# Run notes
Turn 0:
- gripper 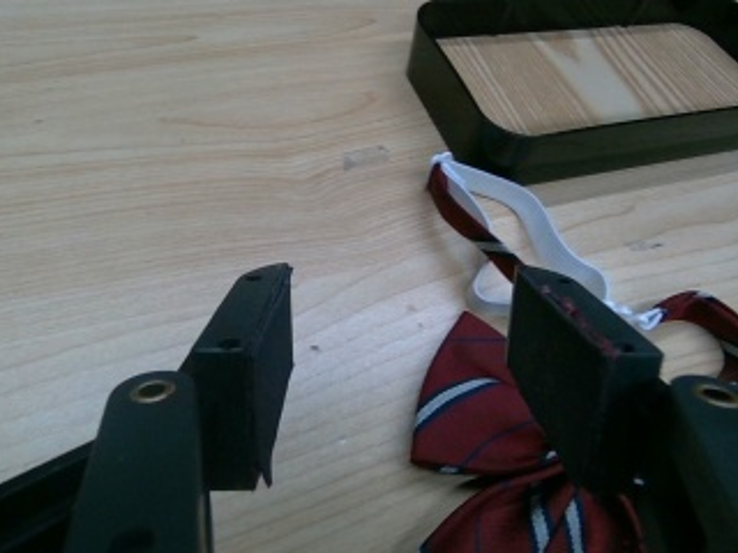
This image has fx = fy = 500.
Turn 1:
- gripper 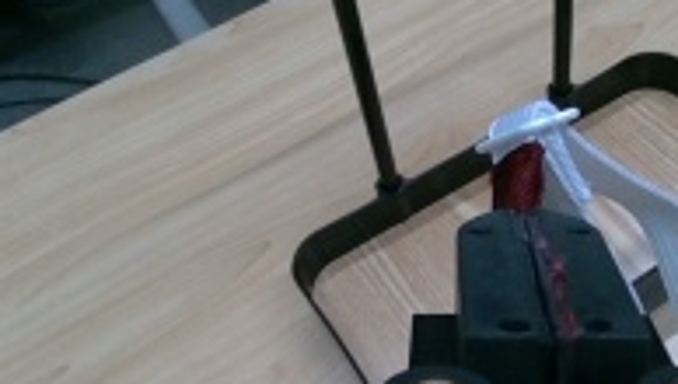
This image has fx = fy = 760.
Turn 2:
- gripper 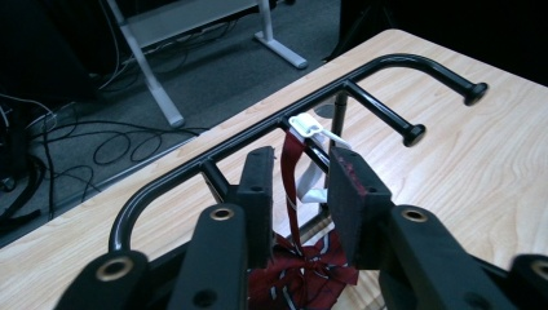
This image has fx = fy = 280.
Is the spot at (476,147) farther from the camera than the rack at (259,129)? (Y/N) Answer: Y
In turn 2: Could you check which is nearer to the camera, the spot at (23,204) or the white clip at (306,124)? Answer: the white clip at (306,124)
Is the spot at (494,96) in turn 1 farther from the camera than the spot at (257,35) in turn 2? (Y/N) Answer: N
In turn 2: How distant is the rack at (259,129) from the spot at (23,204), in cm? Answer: 146.6cm
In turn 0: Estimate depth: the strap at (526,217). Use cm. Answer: 21.2cm
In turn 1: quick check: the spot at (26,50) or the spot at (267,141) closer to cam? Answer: the spot at (267,141)
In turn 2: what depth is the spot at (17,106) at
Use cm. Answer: 138.2cm
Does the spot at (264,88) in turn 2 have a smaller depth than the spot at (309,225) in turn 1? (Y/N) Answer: N
